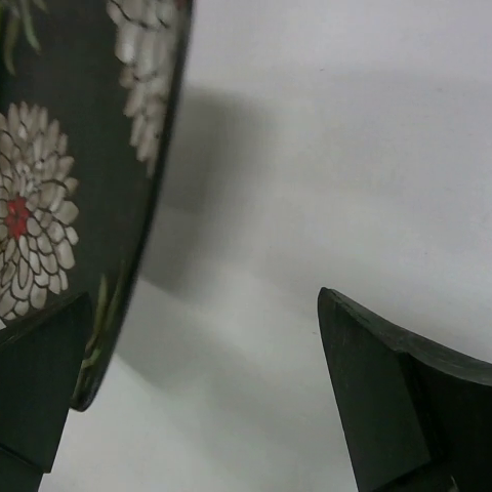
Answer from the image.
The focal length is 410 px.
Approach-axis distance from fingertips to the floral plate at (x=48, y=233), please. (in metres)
0.064 metres
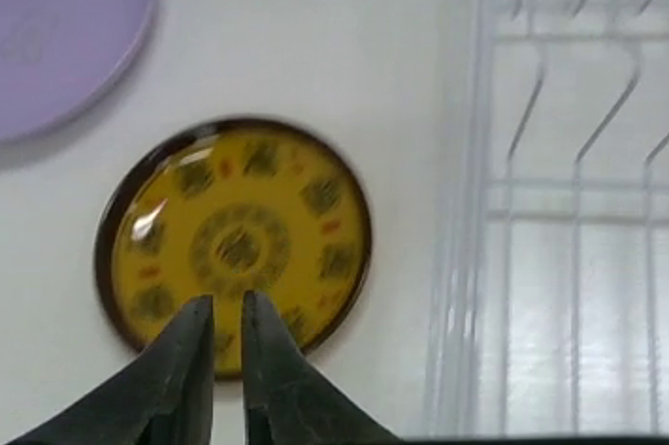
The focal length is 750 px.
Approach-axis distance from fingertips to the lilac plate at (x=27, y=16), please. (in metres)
0.354 metres
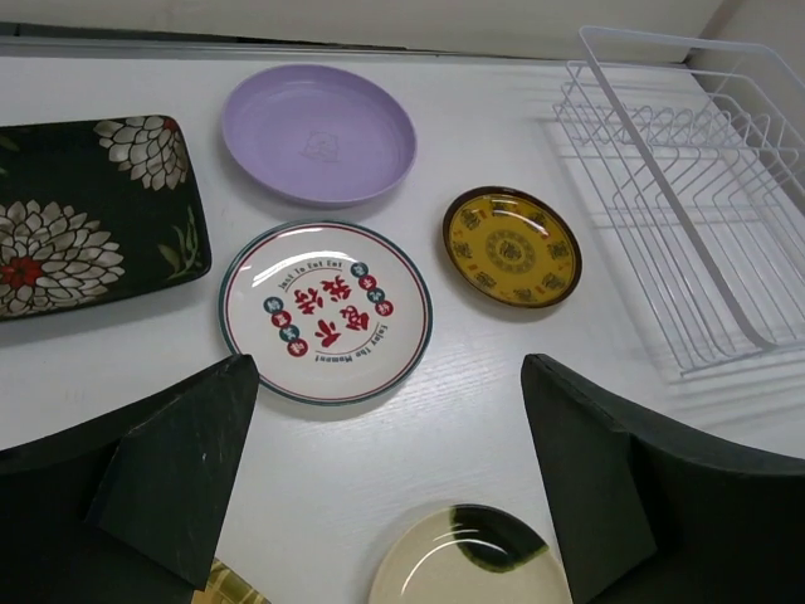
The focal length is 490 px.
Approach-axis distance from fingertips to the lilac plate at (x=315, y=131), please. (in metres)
0.396 metres
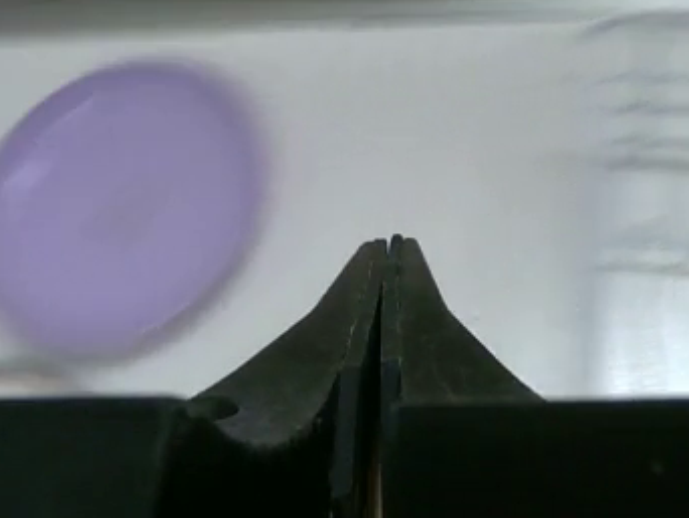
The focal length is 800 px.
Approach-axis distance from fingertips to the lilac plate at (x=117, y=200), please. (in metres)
0.228 metres
